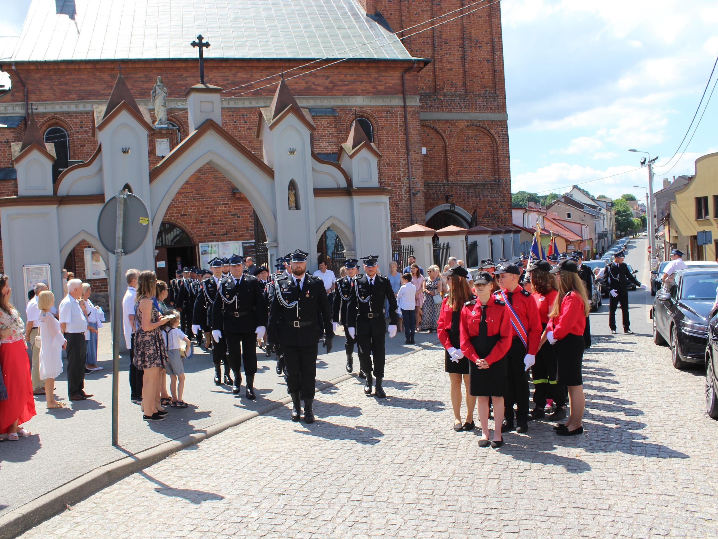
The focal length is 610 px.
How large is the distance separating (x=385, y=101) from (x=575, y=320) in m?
21.5

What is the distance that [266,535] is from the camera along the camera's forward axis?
4.06 meters

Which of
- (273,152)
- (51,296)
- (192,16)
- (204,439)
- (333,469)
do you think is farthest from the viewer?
(192,16)

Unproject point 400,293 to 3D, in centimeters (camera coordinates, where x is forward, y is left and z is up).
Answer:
(1314, -90, -52)

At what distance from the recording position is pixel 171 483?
17.0 feet

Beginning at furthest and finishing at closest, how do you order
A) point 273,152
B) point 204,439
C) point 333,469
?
point 273,152 > point 204,439 > point 333,469

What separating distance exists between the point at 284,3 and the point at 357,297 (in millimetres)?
24802

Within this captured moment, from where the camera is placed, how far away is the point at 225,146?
14.5 meters

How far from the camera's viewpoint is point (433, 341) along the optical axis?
43.8 ft

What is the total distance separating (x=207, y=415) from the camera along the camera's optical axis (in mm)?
7331

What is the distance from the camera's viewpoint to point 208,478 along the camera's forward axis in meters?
5.26

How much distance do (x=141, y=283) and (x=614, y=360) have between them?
299 inches

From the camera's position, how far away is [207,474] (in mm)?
5389

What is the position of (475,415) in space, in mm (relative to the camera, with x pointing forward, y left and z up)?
(7068, -1335, -1679)

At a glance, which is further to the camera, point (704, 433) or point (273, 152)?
point (273, 152)

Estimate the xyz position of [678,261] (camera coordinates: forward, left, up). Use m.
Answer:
(16.79, -8.64, 0.21)

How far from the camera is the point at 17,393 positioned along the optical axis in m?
6.27

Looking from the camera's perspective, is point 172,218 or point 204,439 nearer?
point 204,439

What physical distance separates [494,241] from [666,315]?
15674 millimetres

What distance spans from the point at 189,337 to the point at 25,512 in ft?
30.8

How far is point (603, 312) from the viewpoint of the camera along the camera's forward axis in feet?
62.7

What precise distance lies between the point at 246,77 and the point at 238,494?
2211 centimetres

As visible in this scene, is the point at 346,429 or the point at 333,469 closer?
the point at 333,469
